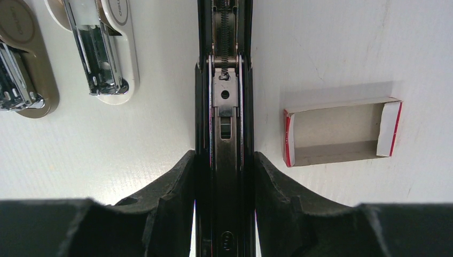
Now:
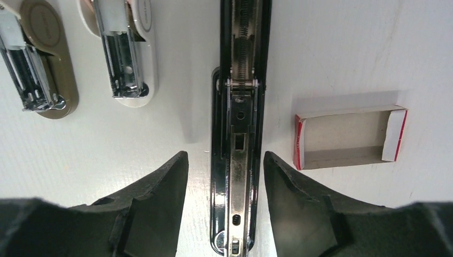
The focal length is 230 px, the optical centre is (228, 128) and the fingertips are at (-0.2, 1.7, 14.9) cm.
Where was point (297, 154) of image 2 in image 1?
[286, 150]
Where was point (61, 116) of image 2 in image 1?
[41, 115]
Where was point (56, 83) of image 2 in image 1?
[33, 81]
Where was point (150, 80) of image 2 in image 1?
[129, 76]
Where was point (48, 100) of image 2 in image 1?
[24, 98]
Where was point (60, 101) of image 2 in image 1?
[38, 100]
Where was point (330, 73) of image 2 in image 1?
[319, 64]
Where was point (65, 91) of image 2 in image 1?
[44, 90]
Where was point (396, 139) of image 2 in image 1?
[391, 133]
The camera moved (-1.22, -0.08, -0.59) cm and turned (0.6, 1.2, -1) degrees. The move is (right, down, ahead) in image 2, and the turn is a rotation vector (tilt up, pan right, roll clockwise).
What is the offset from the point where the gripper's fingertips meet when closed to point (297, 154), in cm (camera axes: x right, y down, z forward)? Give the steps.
In image 1: (286, 150)
Lens distortion: small
Without the rotation = (286, 150) rotated by (-0.6, -1.2, 1) degrees = (281, 153)
Parallax in x = 281 - 297 = -16 px
Pixels from centre = 281 - 228 = 53 px
Depth = (focal length × move right - pixels from centre × move ahead) / parallax = (230 × (-1.22) - 53 × (-0.59)) / (-16) = (-280.6 - (-31.27)) / (-16) = -249.33 / (-16) = 15.6 cm
Right of the camera = (x - centre x) × depth / focal length = (297 - 228) × 15.6 / 230 = 4.7 cm
Down from the camera = (y - centre y) × depth / focal length = (154 - 128) × 15.6 / 230 = 1.8 cm
From the fingertips = (right, down, depth) - fingertips = (4.7, 1.8, 15.6) - (-0.2, 1.7, 14.9) = (4.9, 0.1, 0.7) cm
Between the fingers? maybe
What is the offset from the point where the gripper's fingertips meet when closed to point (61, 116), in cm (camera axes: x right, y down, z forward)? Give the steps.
In image 1: (41, 115)
Lens distortion: small
Without the rotation = (41, 115) rotated by (-0.6, -1.2, 1) degrees = (33, 114)
Parallax in x = 33 - 61 = -28 px
Pixels from centre = 33 - 228 = -195 px
Depth = (focal length × move right - pixels from centre × move ahead) / parallax = (230 × (-1.22) - (-195) × (-0.59)) / (-28) = (-280.6 - 115.05) / (-28) = -395.65 / (-28) = 14.1 cm
Right of the camera ≈ -10.4 cm
Down from the camera ≈ -0.8 cm
From the fingertips = (right, down, depth) - fingertips = (-10.4, -0.8, 14.1) - (-0.2, 1.7, 14.9) = (-10.2, -2.5, -0.8) cm
Between the fingers? no
